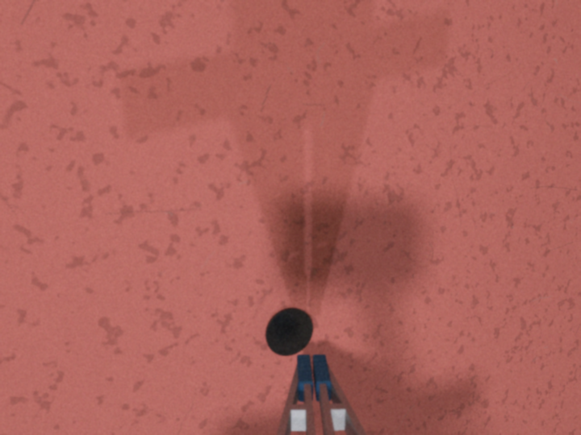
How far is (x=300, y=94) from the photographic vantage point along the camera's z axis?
0.138 m

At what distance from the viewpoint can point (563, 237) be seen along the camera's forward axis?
20.6 cm

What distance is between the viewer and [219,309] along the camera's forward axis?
13.8 cm

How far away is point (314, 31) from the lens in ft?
0.447

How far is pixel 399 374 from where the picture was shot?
17.6 centimetres

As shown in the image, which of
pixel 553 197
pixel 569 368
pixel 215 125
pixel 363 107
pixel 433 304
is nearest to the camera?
pixel 215 125

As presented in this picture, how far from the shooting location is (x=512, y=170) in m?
0.184

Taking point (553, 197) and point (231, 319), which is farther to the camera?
point (553, 197)

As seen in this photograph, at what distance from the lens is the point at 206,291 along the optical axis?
13.5 centimetres

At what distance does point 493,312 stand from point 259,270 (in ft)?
0.514

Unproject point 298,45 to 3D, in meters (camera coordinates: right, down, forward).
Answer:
(0.004, -0.076, 0.135)

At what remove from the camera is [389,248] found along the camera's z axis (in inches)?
6.42

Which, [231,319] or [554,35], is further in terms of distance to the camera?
[554,35]

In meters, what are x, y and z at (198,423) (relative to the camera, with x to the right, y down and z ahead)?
(-0.043, 0.096, 0.142)

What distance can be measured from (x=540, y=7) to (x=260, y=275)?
8.60 inches

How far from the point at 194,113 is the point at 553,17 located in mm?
215
